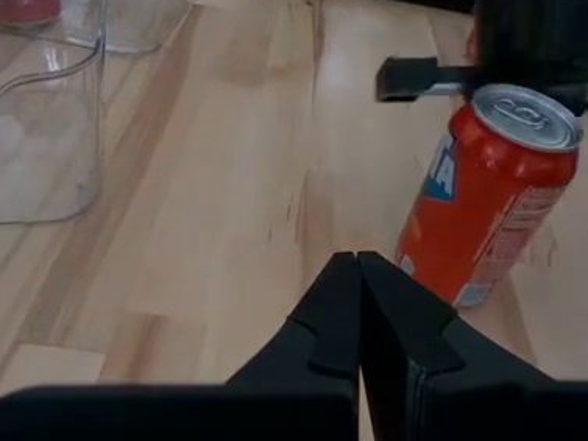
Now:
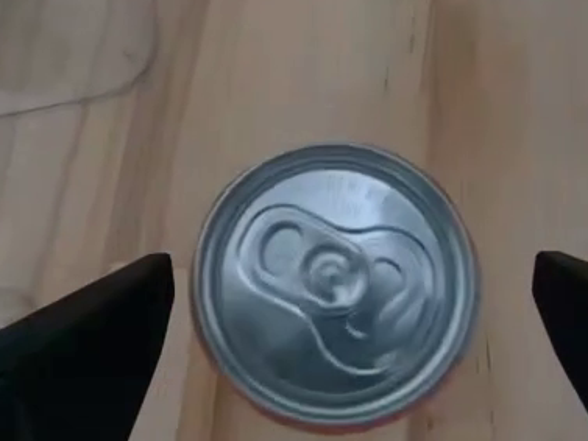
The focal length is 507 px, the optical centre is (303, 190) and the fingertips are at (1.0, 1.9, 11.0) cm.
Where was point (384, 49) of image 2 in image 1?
[269, 214]
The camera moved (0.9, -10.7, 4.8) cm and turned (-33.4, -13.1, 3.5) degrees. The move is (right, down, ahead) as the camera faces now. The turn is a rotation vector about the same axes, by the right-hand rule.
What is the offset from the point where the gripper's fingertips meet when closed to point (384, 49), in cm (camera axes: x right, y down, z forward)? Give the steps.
In image 1: (269, 214)
Lens distortion: small
Without the rotation = (269, 214) rotated by (33.4, 13.1, -3.5) degrees = (385, -116)
Disparity in y = -116 − 49 = -165 px
Pixels from centre = -116 − 190 = -306 px
Depth = (focal length × move down − pixels from centre × move ahead) ÷ disparity = (507 × (-10.7) − (-306) × 4.8) ÷ (-165) = (-5424.9 − (-1468.8)) ÷ (-165) = -3956.1 ÷ (-165) = 24.0 cm
Right of the camera = (x − centre x) × depth ÷ focal length = (384 − 303) × 24.0 ÷ 507 = 3.8 cm
Down from the camera = (y − centre y) × depth ÷ focal length = (49 − 190) × 24.0 ÷ 507 = -6.7 cm
From the fingertips = (right, down, depth) − fingertips = (3.8, -6.7, 24.0) − (1.0, 1.9, 11.0) = (2.8, -8.6, 13.0) cm
Between the fingers? no
